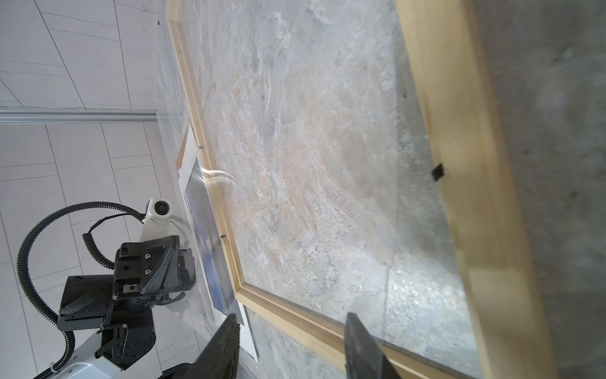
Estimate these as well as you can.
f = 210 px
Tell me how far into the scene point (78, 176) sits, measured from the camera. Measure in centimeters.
69.2 centimeters
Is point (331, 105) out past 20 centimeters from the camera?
No
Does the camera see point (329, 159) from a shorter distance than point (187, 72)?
Yes
